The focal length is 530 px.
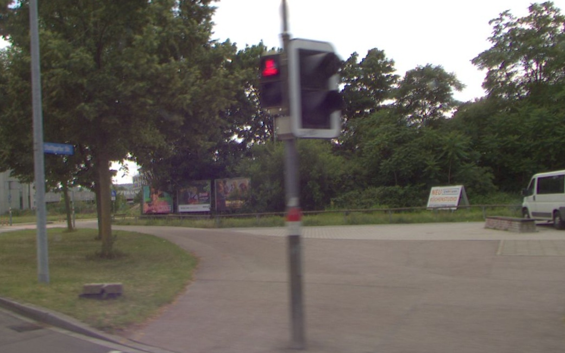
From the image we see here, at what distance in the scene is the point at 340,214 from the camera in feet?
123

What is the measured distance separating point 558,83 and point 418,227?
2354 cm

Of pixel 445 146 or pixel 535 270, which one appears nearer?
pixel 535 270

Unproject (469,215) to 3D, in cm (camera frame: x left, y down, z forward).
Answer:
(-1021, 214, 3088)

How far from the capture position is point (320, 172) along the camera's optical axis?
138 ft

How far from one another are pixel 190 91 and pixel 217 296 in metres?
6.75

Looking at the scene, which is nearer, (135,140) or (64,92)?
(64,92)

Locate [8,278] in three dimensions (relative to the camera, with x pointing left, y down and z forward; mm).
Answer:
(5879, 2092, 10815)

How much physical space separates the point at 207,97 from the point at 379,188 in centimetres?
2984

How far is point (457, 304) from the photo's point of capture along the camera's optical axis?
7856 mm

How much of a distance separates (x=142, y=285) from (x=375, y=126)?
39667 millimetres

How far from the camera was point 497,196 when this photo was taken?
39.9m

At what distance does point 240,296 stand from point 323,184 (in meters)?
32.8

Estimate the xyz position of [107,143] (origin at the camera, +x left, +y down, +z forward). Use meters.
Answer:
(5.40, -0.99, 16.01)

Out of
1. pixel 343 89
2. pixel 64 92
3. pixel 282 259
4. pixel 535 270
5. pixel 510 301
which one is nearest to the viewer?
pixel 343 89

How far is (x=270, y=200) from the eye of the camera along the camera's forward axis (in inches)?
1561

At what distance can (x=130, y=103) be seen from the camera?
12966 mm

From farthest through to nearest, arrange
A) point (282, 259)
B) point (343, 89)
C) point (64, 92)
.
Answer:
1. point (282, 259)
2. point (64, 92)
3. point (343, 89)

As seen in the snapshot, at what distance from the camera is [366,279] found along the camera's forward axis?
10.3 metres

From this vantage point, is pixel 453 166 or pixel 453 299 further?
pixel 453 166

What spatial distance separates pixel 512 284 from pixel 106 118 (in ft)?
31.2

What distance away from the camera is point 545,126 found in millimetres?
41370

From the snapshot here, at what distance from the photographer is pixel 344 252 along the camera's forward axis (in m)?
15.1
